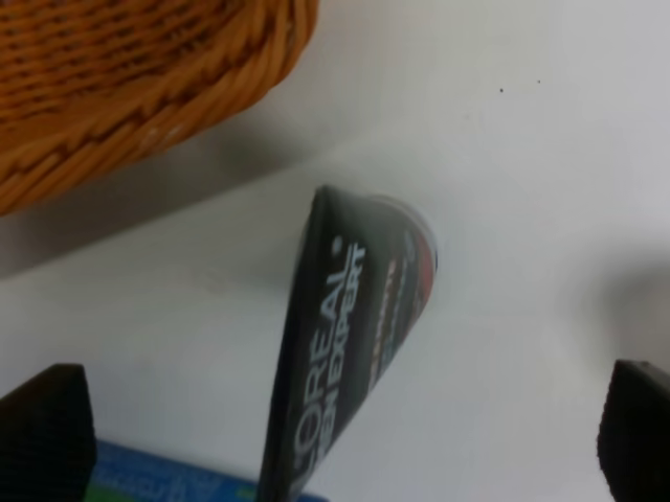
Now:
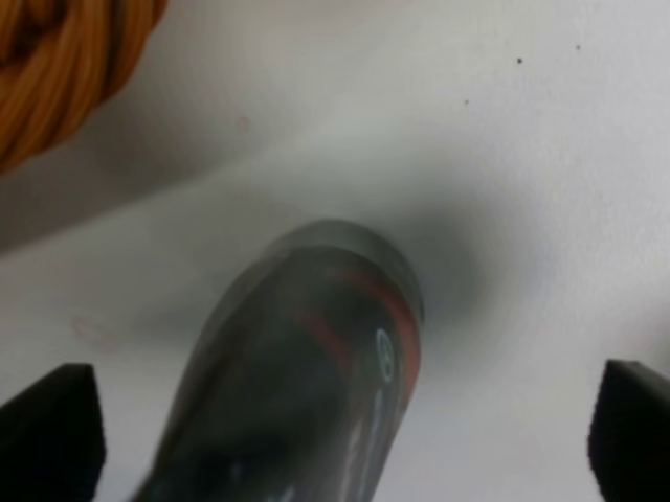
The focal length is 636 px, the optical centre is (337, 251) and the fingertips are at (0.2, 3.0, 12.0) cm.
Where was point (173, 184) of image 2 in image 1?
[270, 172]
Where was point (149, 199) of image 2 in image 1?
[253, 183]
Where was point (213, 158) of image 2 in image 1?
[299, 154]
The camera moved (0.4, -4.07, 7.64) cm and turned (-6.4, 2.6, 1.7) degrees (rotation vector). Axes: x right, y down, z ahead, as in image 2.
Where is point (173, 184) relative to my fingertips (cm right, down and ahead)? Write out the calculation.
Match in image 1: (270, 172)
Lens distortion: small
Without the rotation = (270, 172) rotated by (6.4, -2.6, -1.7) degrees = (236, 100)
Parallax in y = 100 - 184 = -84 px
Pixels from centre = 100 - 251 = -151 px
Depth = (focal length × move down - pixels from centre × move ahead) / parallax = (636 × (-4.07) - (-151) × 7.64) / (-84) = (-2588.52 - (-1153.64)) / (-84) = -1434.88 / (-84) = 17.1 cm
Right of the camera = (x - centre x) × depth / focal length = (173 - 337) × 17.1 / 636 = -4.4 cm
Down from the camera = (y - centre y) × depth / focal length = (184 - 251) × 17.1 / 636 = -1.8 cm
Offset = (right, down, depth) - fingertips = (-4.4, -1.8, 17.1) - (0.2, 3.0, 12.0) = (-4.6, -4.8, 5.1) cm
Between the fingers? no
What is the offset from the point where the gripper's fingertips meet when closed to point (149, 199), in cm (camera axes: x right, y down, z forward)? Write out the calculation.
Match in image 1: (253, 183)
Lens distortion: small
Without the rotation = (253, 183) rotated by (6.4, -2.6, -1.7) degrees = (218, 112)
Parallax in y = 112 - 199 = -87 px
Pixels from centre = 112 - 251 = -139 px
Depth = (focal length × move down - pixels from centre × move ahead) / parallax = (636 × (-4.07) - (-139) × 7.64) / (-87) = (-2588.52 - (-1061.96)) / (-87) = -1526.56 / (-87) = 17.5 cm
Right of the camera = (x - centre x) × depth / focal length = (149 - 337) × 17.5 / 636 = -5.2 cm
Down from the camera = (y - centre y) × depth / focal length = (199 - 251) × 17.5 / 636 = -1.4 cm
Offset = (right, down, depth) - fingertips = (-5.2, -1.4, 17.5) - (0.2, 3.0, 12.0) = (-5.4, -4.4, 5.5) cm
Between the fingers? no
